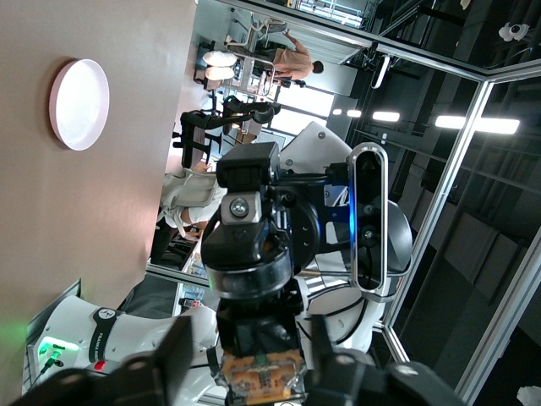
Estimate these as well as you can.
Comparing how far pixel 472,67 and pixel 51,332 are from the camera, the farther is pixel 472,67.
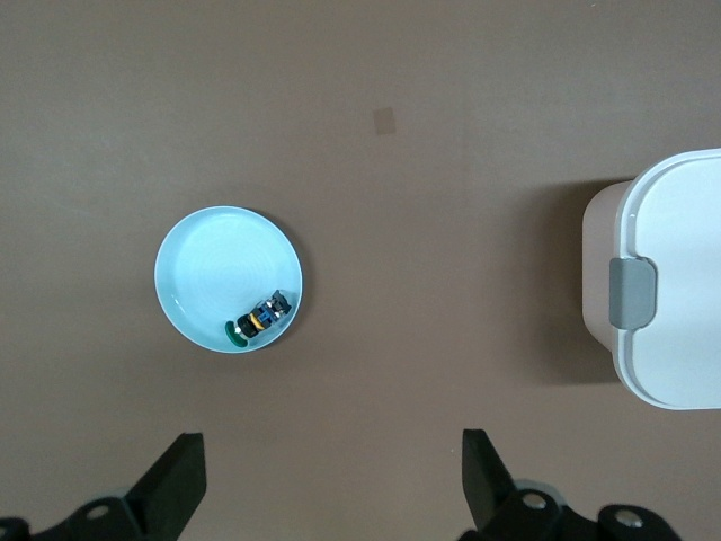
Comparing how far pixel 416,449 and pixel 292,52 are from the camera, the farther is pixel 416,449.
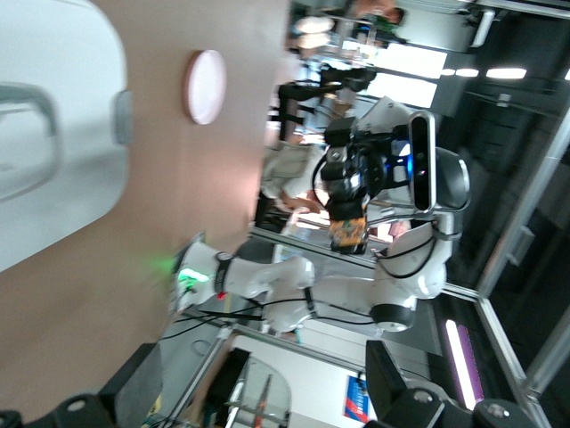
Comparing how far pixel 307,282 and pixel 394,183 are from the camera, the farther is pixel 307,282.
